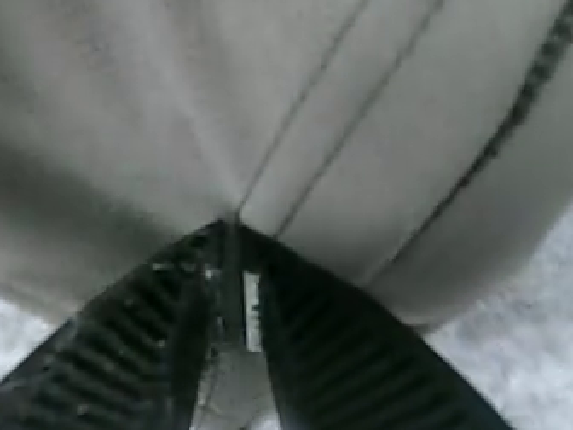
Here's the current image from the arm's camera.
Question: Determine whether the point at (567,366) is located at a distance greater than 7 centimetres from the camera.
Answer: Yes

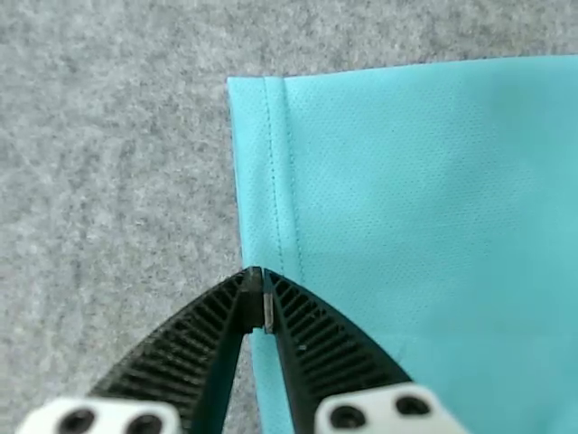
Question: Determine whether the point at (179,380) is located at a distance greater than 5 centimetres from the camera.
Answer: Yes

